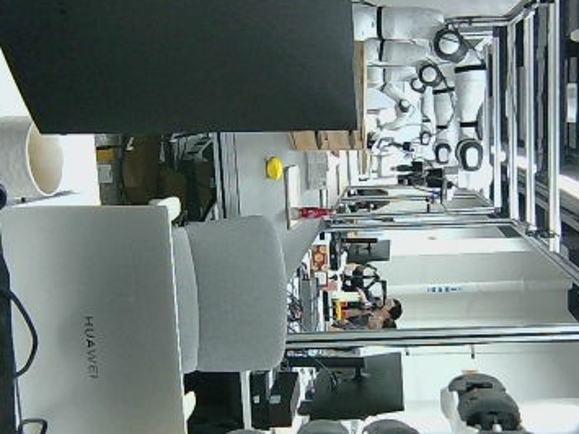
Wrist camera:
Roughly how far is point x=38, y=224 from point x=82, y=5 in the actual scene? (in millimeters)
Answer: 236 millimeters
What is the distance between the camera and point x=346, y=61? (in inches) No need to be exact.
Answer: 28 inches
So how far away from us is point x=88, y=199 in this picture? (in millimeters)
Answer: 1016 millimeters
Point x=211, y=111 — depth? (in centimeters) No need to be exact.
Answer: 77 centimeters
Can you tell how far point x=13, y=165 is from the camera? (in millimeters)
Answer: 754 millimeters
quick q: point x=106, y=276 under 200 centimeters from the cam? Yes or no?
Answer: Yes
